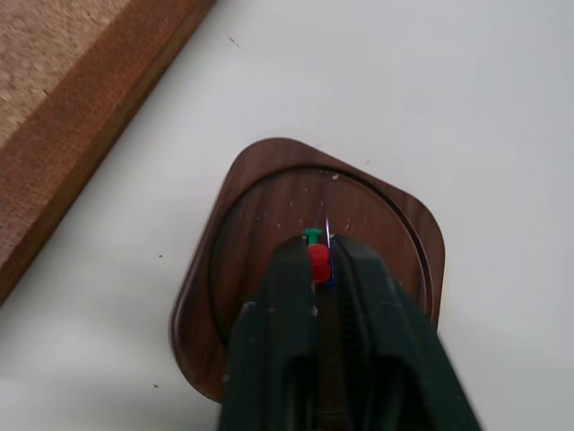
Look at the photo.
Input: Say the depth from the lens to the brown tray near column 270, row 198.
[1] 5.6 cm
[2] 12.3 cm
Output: [2]
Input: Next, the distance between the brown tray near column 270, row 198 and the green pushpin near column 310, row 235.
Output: 1.9 cm
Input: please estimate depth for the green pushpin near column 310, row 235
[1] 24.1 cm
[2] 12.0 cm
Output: [2]
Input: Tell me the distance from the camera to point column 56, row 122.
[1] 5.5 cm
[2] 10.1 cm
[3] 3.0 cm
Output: [2]
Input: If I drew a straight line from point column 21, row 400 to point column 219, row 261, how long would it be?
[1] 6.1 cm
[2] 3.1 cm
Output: [1]
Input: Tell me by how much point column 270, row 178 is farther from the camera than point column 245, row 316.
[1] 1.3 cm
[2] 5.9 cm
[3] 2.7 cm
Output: [2]
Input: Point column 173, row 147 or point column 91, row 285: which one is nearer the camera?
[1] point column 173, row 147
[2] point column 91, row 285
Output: [2]
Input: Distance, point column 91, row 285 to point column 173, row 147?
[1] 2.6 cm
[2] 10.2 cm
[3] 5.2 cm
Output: [3]
